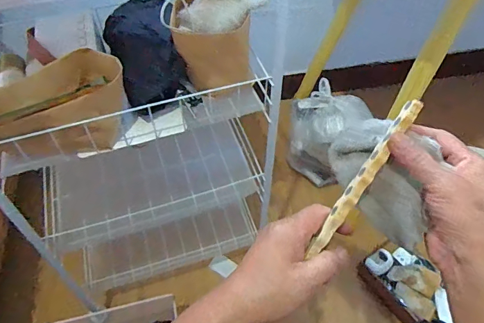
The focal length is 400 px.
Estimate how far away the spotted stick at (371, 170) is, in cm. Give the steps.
Edge pixels: (418, 101), (308, 258)
Actual size ≈ 16.9 cm
Apparent size = √((418 - 308)² + (258 - 101)²) = 192 px
Distance = focal length · actual size / apparent size = 400 · 16.9 / 192 = 35.2 cm
